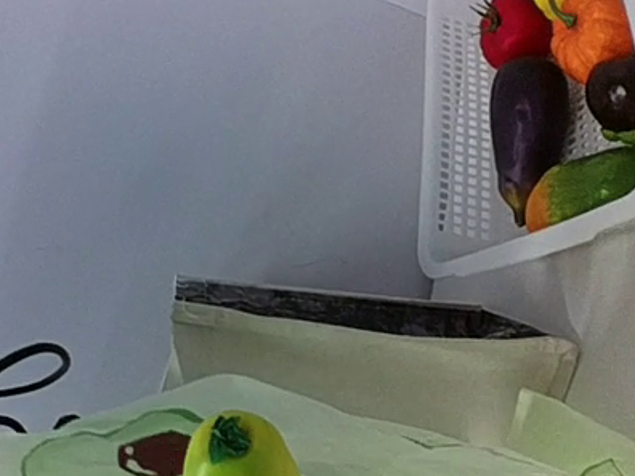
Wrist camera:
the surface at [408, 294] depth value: 65.3 centimetres
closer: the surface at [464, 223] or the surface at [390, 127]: The surface at [464, 223]
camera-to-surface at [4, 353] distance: 49.5 centimetres
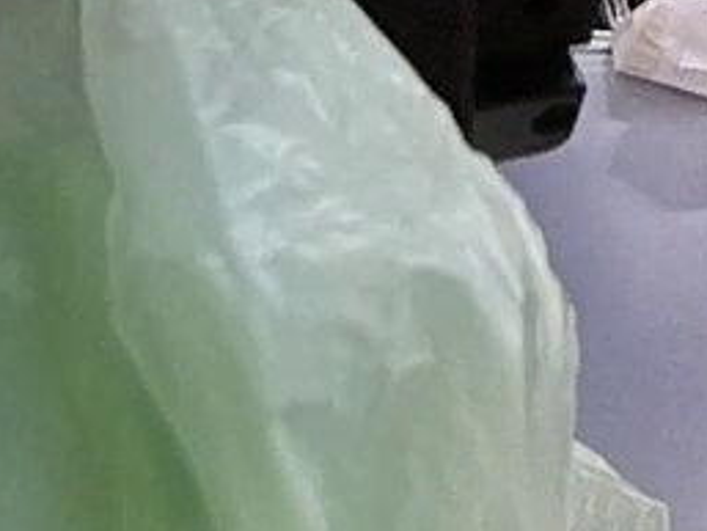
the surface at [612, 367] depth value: 55.3 centimetres
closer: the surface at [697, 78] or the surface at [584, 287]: The surface at [584, 287]
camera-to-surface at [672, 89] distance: 85.7 centimetres
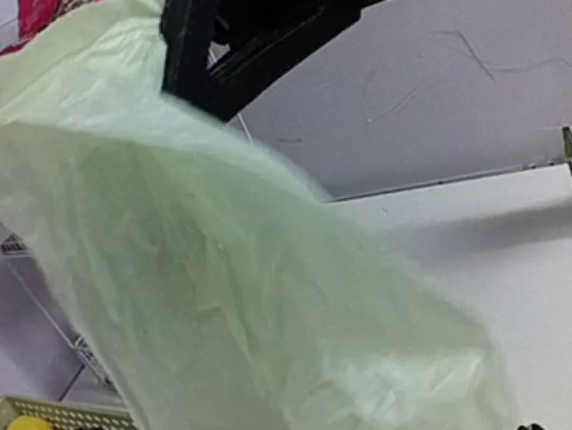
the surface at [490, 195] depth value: 71.9 centimetres
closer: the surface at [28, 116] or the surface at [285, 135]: The surface at [28, 116]
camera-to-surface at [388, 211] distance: 79.1 centimetres
